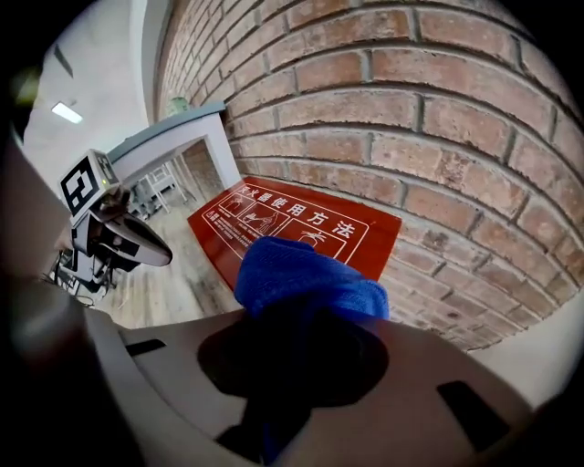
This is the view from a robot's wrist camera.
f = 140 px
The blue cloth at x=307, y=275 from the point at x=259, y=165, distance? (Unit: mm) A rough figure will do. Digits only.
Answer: 383
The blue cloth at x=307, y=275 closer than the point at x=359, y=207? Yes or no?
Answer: yes
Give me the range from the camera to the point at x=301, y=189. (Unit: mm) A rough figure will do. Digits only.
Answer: 239
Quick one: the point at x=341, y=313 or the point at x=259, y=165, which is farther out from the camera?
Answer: point at x=259, y=165
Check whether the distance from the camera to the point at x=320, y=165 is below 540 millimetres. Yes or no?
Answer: yes
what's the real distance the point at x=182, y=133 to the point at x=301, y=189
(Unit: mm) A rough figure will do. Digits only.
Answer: 341
